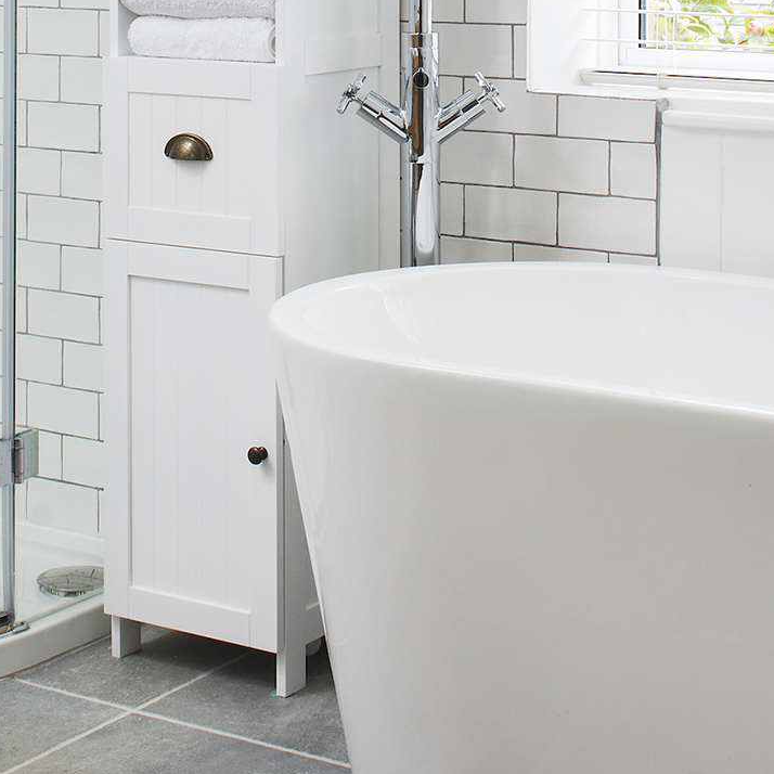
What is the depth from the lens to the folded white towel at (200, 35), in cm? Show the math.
Edges: (127, 37), (272, 40)
Physical span parallel to the image plane: about 24.3 cm
Apparent span = sqrt((272 - 127)^2 + (40 - 37)^2) = 145 px
Focal length: about 2060 px
Distance from the camera = focal length * physical span / apparent span = 2060 * 24.3 / 145 = 345.2 cm
